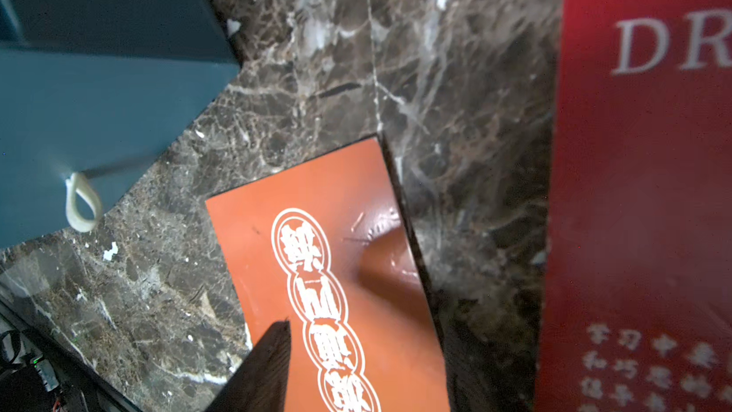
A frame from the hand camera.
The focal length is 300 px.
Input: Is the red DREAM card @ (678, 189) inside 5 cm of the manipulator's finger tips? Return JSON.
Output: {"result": false}
